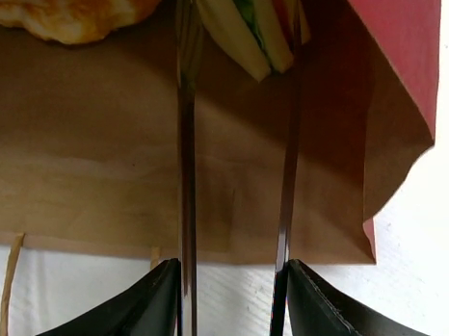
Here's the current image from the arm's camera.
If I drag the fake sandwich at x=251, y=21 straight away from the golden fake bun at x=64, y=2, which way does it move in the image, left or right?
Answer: right
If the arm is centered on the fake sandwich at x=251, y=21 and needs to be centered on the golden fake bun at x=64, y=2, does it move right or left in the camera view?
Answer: left
